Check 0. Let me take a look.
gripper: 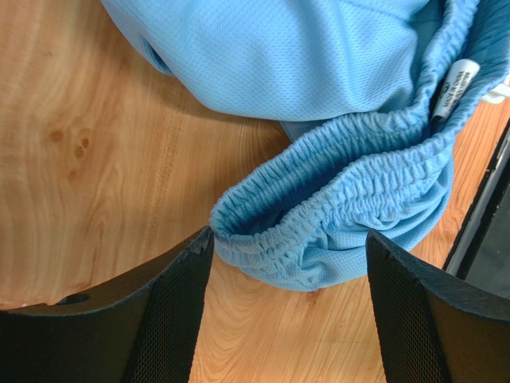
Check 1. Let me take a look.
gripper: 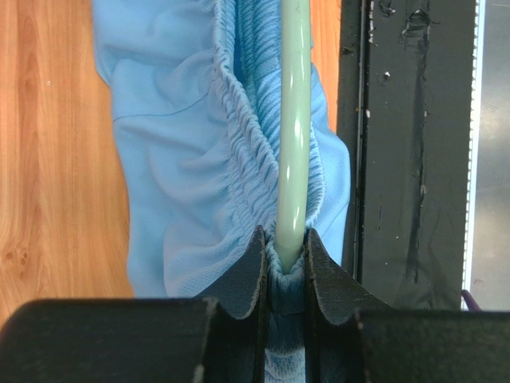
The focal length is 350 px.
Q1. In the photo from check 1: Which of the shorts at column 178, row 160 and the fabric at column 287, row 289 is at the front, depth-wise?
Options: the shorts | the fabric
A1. the fabric

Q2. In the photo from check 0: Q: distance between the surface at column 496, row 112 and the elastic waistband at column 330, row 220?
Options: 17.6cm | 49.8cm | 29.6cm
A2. 17.6cm

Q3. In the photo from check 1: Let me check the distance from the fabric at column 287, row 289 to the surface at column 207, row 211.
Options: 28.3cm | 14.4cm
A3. 14.4cm

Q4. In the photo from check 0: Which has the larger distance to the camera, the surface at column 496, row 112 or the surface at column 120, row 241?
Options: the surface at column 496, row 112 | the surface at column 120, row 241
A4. the surface at column 496, row 112

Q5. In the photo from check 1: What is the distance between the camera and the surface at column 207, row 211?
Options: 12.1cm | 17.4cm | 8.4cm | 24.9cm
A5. 24.9cm

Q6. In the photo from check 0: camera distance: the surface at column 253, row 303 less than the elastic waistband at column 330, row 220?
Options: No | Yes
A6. No

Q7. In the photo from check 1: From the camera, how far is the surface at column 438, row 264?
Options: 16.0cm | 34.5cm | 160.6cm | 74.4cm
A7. 34.5cm

